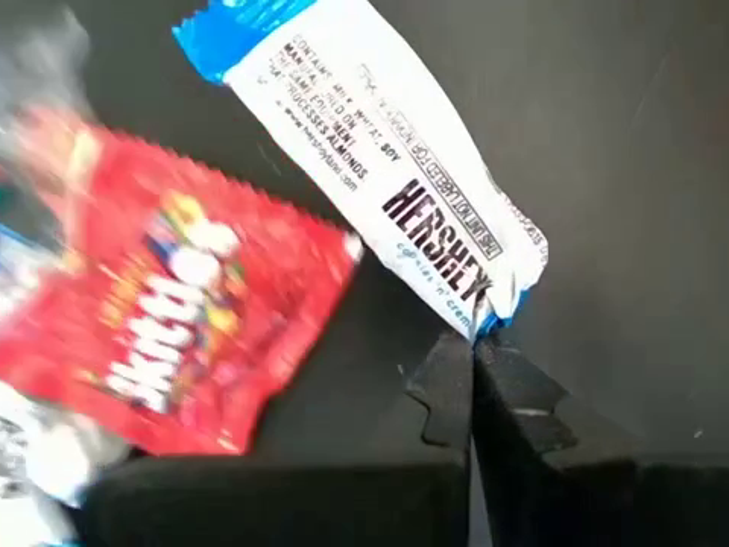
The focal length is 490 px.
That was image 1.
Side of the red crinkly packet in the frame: left.
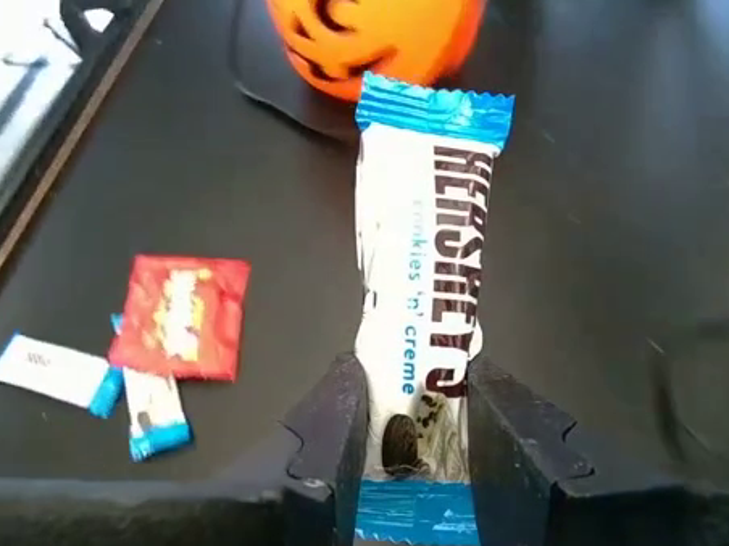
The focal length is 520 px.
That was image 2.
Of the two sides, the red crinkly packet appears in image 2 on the left.
